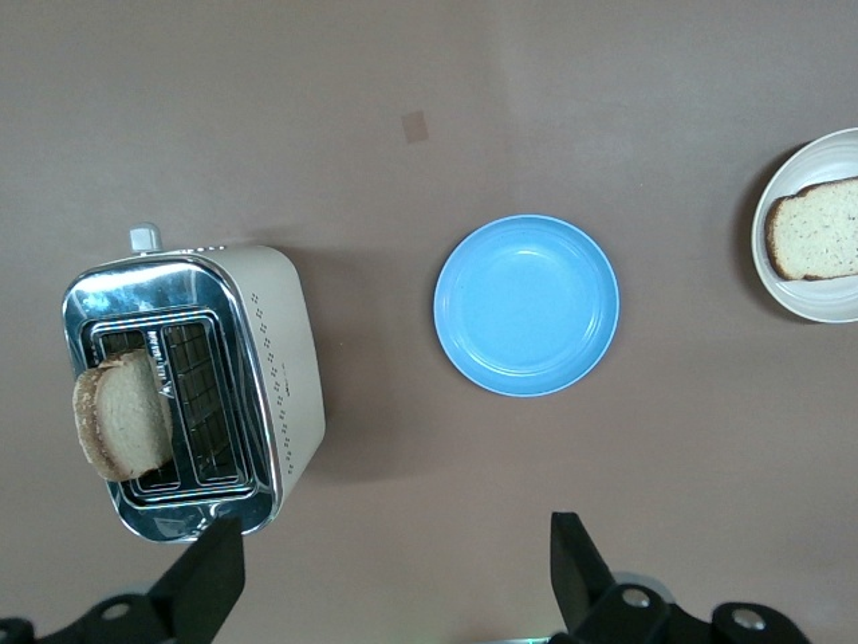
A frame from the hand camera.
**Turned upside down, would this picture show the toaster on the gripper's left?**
no

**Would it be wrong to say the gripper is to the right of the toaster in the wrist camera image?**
no

